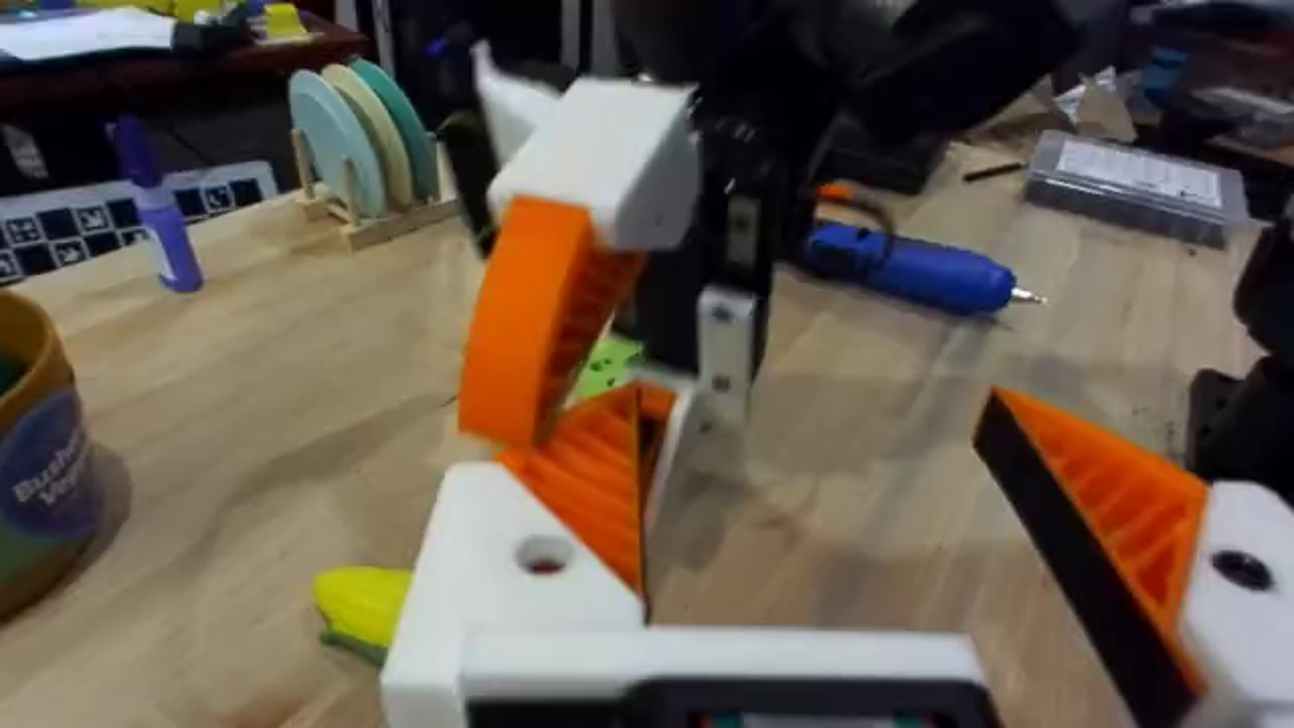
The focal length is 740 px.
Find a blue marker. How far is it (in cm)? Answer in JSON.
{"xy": [154, 201], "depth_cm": 48.9}
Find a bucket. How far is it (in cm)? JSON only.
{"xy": [51, 506], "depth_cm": 30.3}
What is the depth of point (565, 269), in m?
0.157
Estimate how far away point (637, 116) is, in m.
0.190
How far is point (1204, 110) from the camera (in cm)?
143.0
